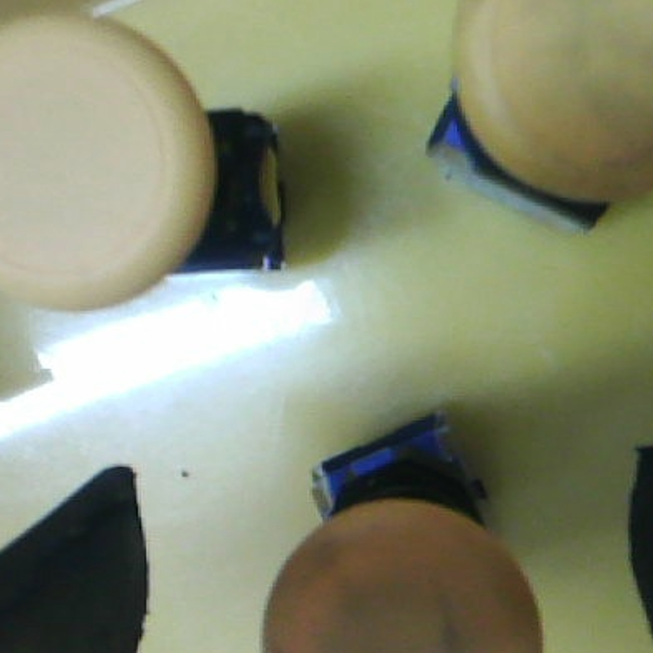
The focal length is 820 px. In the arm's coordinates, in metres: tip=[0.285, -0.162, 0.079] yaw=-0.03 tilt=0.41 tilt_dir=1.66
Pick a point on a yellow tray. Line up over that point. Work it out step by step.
Yellow tray: at (354, 251)
Spot straight below the gripper: (401, 522)
Gap right in the picture ≈ -0.012 m
Gap up in the picture ≈ 0.046 m
Picture right, in the arm's axes = (cos(yaw), sin(yaw)) = (cos(-0.03), sin(-0.03)) = (1.000, -0.030)
Picture up, in the arm's axes = (-sin(yaw), cos(yaw)) = (0.030, 1.000)
Move = gap right × picture right + gap up × picture up = -0.012 × (1.000, -0.030) + 0.046 × (0.030, 1.000) = (-0.011, 0.046) m
Target = tip + move = (0.285, -0.162) + (-0.011, 0.046) = (0.274, -0.116) m
Length of the move = √((-0.011)² + 0.046²) = 0.047 m
Already lined up (within 0.02 m)? 0.047 ≥ 0.02, so no
